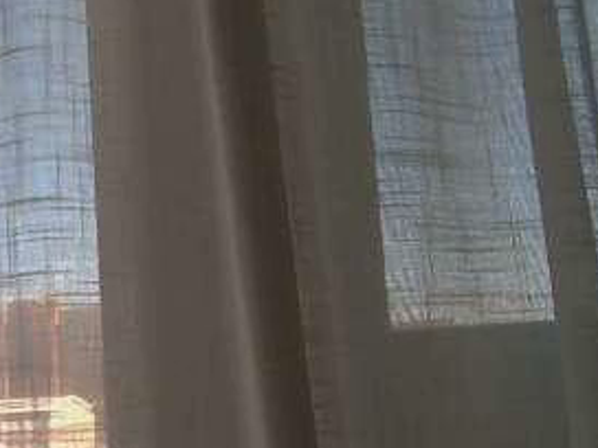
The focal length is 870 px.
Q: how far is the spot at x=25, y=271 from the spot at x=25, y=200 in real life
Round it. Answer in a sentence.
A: In the real scene, the spot at x=25, y=200 and the spot at x=25, y=271 are separated by 6cm, point to point.
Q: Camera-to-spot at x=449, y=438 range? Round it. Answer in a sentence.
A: From the viewpoint of this photo, the spot at x=449, y=438 is 61cm away.
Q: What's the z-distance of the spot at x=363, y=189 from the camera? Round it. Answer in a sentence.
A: In camera coordinates, the spot at x=363, y=189 has a depth of 63cm.
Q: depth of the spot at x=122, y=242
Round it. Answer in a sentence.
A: The spot at x=122, y=242 appears at a camera distance of 64cm.
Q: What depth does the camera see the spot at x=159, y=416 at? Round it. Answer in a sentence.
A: Along the camera's viewing axis, the spot at x=159, y=416 is 60cm out.
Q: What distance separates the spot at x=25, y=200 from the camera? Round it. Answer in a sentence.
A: In this image, the depth of the spot at x=25, y=200 is roughly 65cm.
